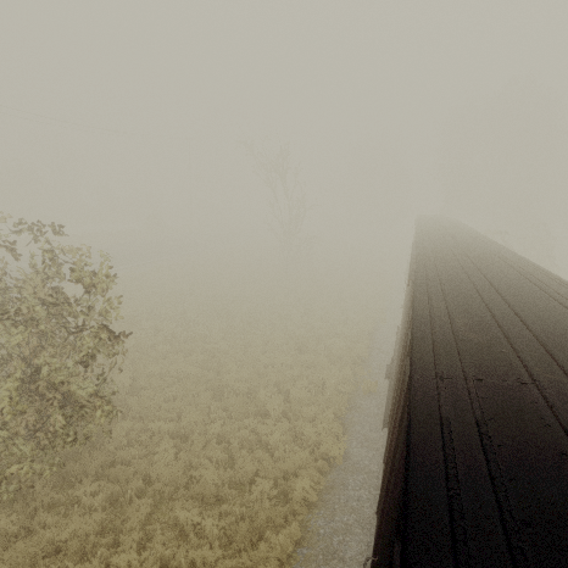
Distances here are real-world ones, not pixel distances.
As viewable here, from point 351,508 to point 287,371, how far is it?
6532 millimetres

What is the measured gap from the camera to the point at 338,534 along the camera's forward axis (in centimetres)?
753

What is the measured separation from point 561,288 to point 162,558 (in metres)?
9.37

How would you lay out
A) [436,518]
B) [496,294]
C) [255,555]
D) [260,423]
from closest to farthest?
[436,518], [496,294], [255,555], [260,423]

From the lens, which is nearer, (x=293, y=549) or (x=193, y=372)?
(x=293, y=549)

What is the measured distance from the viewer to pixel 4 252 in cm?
3021

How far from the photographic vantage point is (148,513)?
8034 millimetres

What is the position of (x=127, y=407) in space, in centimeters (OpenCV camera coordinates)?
(-490, 390, 1199)

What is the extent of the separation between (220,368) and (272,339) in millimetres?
3426

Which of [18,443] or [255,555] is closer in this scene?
[255,555]

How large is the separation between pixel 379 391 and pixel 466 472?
11598 mm

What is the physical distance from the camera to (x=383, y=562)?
351 cm

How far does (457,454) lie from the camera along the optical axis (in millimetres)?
2462

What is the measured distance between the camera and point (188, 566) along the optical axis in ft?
23.5

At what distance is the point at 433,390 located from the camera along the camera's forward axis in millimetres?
3323

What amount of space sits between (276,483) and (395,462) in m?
5.99

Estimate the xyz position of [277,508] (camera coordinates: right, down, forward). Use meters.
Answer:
(-0.15, 5.01, 8.40)

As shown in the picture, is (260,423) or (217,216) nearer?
(260,423)

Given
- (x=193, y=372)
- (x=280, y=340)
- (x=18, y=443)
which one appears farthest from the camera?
(x=280, y=340)

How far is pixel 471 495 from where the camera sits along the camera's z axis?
2102 mm
